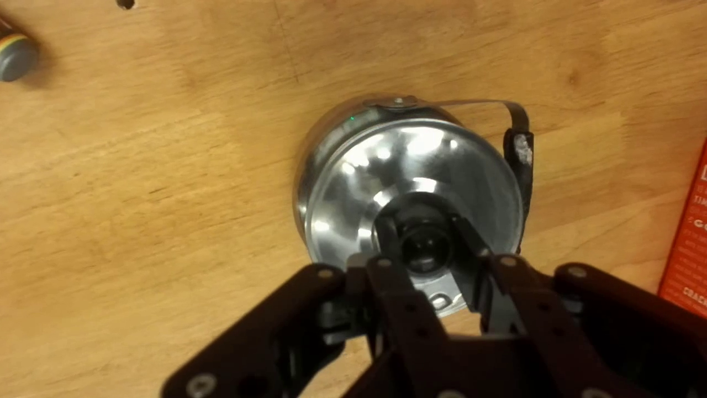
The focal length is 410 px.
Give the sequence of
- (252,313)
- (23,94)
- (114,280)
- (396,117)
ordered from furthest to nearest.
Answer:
(114,280), (23,94), (396,117), (252,313)

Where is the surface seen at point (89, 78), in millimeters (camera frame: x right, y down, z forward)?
(-155, -72, 237)

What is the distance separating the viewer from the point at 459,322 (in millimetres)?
332

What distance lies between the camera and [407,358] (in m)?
0.079

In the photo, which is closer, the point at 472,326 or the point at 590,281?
the point at 590,281

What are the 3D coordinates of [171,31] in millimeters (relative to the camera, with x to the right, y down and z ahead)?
(-106, -98, 234)

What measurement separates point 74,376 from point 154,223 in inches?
5.50

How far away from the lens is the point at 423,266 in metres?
0.163

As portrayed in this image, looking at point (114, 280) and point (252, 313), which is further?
point (114, 280)

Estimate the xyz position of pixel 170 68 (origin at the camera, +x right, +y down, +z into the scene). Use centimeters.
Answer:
(-11.0, -7.9, 24.1)

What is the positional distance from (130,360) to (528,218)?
31.8cm

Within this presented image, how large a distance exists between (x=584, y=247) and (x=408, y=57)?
0.207 metres

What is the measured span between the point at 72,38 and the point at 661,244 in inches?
17.43

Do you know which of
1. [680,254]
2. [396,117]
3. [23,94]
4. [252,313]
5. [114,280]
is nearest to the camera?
[252,313]

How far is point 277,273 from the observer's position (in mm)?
295

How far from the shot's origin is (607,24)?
26.8cm

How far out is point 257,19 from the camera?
0.239 metres

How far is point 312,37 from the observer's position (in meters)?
0.246

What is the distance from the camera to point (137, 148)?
9.98 inches

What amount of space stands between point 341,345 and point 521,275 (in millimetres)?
58

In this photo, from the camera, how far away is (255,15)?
238mm

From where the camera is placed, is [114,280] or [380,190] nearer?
[380,190]

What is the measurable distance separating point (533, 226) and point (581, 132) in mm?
76
